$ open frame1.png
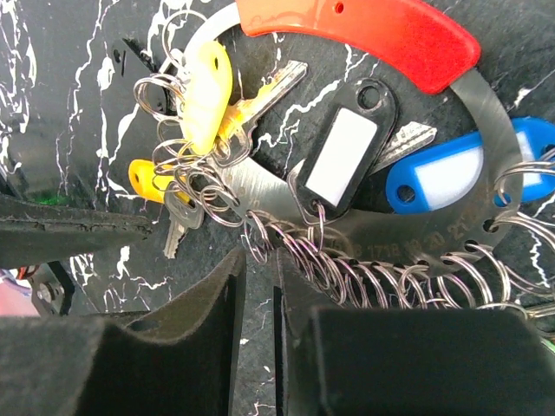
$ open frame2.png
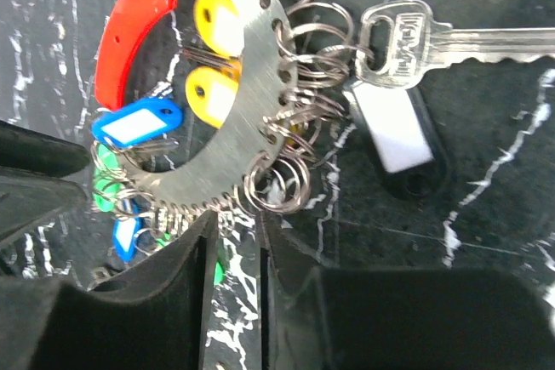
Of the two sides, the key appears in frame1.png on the left.
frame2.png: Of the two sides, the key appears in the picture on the right.
